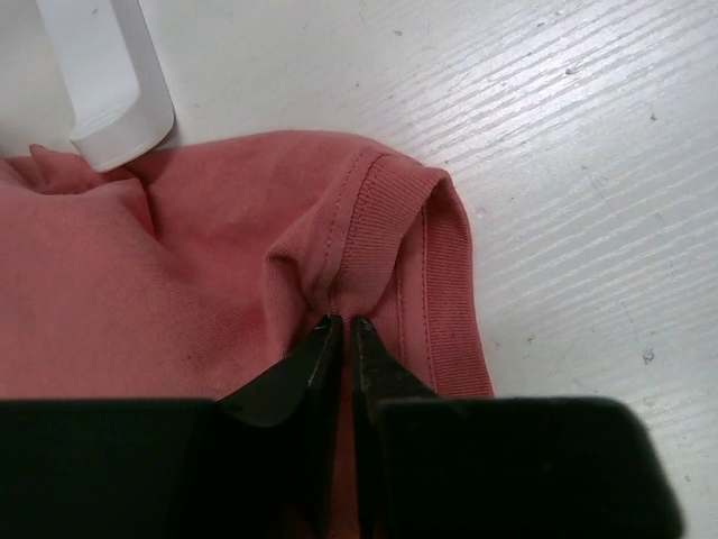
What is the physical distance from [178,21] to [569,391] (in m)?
0.20

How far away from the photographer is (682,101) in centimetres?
12.5

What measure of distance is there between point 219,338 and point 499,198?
0.327 feet

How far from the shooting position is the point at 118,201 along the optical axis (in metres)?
0.15

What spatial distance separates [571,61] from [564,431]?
0.444ft

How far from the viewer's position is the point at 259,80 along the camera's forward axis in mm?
161

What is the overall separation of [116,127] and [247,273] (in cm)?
6.9

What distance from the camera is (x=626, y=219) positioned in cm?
13.1

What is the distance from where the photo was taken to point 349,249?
12.1 centimetres

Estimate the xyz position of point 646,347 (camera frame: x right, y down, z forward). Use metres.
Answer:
(0.086, 0.022, 0.132)

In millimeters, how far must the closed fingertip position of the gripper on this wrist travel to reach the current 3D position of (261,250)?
38

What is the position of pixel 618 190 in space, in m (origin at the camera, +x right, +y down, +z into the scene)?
(0.077, -0.026, 0.131)

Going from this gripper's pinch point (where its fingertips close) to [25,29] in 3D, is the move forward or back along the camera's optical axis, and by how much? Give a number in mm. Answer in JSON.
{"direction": "forward", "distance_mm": 40}

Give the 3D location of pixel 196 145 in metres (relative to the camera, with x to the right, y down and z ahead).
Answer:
(-0.064, -0.050, 0.169)

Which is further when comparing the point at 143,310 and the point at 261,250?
the point at 261,250

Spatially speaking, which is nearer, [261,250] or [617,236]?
[617,236]

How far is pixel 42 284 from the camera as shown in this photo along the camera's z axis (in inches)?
5.39

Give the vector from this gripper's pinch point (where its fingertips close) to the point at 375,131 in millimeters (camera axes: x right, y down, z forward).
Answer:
(10, -65, 1)

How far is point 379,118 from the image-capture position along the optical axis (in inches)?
5.89

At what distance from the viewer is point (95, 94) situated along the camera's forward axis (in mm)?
157

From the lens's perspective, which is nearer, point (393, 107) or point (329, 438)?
point (329, 438)

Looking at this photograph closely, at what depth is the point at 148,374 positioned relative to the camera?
0.431 feet

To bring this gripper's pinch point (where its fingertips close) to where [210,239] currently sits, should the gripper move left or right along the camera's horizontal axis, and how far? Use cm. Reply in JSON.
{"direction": "left", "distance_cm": 4.9}

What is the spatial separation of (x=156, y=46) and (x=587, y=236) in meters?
0.17

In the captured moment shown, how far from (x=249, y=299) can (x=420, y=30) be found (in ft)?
0.35
